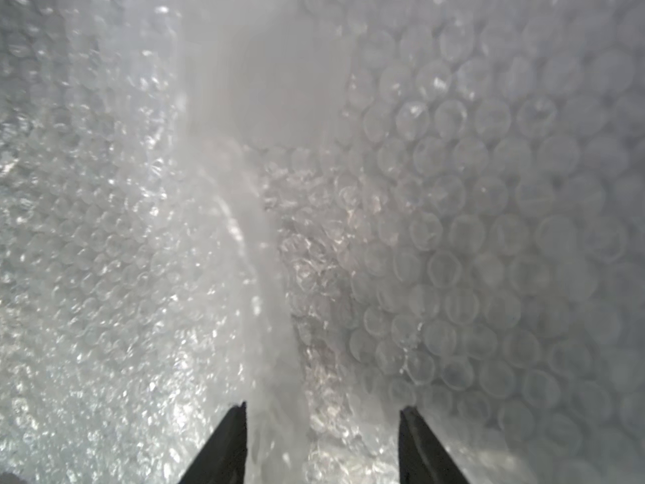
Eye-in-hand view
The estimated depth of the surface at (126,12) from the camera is 0.121 m.
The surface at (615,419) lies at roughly 0.087 m from the camera.
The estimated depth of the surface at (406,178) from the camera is 0.096 m.
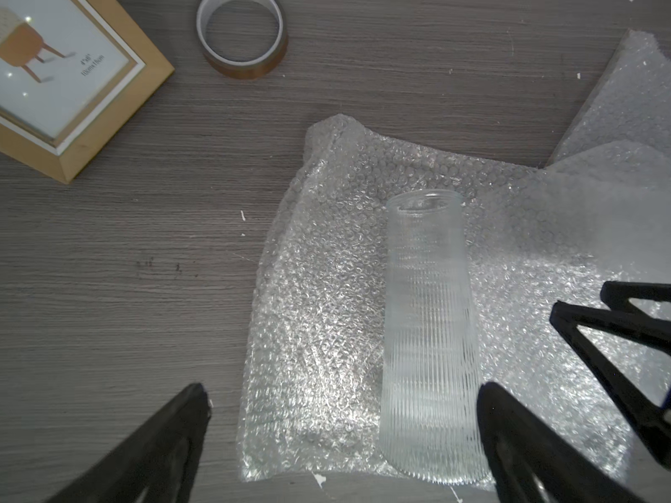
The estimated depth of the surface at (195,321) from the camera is 0.259 m.
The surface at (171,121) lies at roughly 0.266 m from the camera.
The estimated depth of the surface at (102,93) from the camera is 0.236 m.
